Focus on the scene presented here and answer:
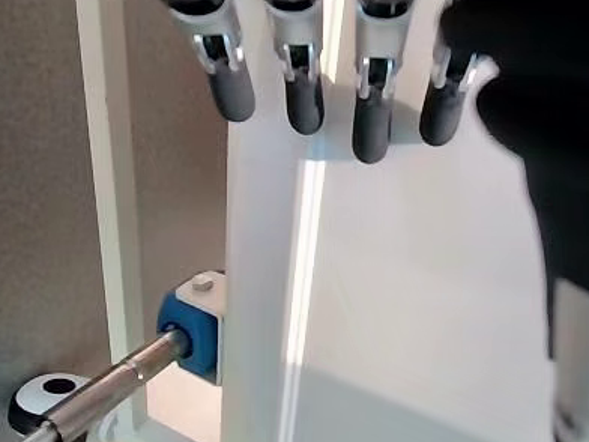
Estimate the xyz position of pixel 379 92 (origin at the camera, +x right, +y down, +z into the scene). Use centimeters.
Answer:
(2.7, -4.0, 14.8)

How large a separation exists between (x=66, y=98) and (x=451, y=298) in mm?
536

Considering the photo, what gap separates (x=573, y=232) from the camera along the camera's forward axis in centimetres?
5.6

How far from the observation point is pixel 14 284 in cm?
56.4

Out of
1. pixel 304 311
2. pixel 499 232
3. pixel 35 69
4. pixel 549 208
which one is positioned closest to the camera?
pixel 549 208

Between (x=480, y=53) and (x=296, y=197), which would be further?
(x=296, y=197)

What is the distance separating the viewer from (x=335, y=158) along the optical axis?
6.77 inches

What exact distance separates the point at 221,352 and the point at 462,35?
259 millimetres

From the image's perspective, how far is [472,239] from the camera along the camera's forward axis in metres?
0.152

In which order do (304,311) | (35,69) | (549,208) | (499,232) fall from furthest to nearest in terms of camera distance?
(35,69)
(304,311)
(499,232)
(549,208)

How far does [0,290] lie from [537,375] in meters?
0.570

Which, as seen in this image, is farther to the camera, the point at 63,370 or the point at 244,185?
the point at 63,370

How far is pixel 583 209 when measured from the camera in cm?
5.3

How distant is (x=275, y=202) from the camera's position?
21.9 centimetres

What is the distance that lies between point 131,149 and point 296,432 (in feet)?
1.139

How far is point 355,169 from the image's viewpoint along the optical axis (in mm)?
169

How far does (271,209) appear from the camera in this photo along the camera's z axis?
0.222m

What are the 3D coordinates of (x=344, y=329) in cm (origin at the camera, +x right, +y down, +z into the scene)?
(2.0, 4.3, 18.2)

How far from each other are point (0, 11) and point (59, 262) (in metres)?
0.267

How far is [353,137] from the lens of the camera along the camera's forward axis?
16.4cm

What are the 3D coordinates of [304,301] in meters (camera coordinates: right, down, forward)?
(0.004, 0.032, 0.188)

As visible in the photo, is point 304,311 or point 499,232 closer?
point 499,232

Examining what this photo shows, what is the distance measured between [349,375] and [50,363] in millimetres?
554
